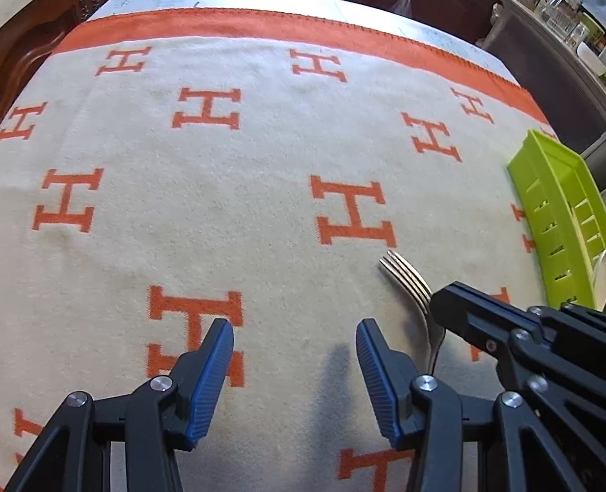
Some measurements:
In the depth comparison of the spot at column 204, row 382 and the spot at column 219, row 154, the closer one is the spot at column 204, row 382.
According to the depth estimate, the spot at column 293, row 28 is 253 millimeters from the camera.
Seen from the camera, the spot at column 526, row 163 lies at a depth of 206 millimeters.
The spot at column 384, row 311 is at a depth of 152 millimeters.
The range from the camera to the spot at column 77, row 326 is 116 millimeters.
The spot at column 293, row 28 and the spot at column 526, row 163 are 260 millimeters apart.
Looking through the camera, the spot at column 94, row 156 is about 154 millimeters away.
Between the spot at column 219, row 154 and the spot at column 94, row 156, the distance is 85 millimeters.
